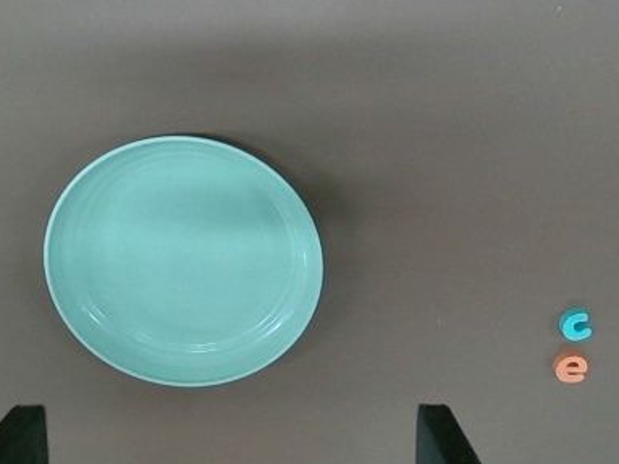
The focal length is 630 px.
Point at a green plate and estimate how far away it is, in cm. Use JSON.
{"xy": [183, 251], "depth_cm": 46.5}
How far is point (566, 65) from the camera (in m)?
0.42
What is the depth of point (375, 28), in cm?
41.7
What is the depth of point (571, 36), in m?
0.42
